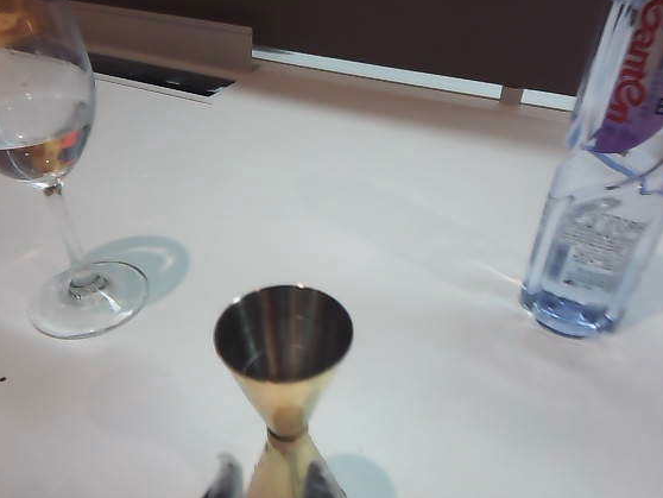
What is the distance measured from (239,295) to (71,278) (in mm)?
108

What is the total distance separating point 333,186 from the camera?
475 millimetres

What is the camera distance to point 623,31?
23.5 centimetres

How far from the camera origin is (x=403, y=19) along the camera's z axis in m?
0.61

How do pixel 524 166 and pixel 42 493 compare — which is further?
pixel 524 166

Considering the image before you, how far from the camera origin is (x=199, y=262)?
0.39 meters

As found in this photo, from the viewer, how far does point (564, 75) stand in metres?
0.57

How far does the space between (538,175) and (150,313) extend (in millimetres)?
352

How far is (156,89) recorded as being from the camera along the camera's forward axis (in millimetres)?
647

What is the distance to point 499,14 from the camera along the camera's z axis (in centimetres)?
56.1

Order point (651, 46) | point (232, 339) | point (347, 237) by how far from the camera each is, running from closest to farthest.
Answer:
point (232, 339)
point (651, 46)
point (347, 237)

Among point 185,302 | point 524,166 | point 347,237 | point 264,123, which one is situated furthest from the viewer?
point 264,123

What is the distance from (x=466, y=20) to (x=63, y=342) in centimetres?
49.5

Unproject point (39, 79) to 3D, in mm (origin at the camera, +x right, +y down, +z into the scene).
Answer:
(-135, -79, 252)

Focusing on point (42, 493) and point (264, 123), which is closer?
point (42, 493)

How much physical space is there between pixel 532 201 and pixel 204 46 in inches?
18.51

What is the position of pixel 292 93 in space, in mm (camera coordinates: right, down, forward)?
(-46, -183, 641)

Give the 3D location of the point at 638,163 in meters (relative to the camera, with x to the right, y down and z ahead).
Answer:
(0.145, -0.040, 0.258)

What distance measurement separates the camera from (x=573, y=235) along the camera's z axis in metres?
0.30

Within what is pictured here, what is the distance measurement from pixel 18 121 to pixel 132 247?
0.16m

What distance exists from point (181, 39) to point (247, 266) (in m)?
0.46

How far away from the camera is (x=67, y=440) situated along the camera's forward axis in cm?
27.4

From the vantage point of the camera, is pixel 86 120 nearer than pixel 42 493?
No
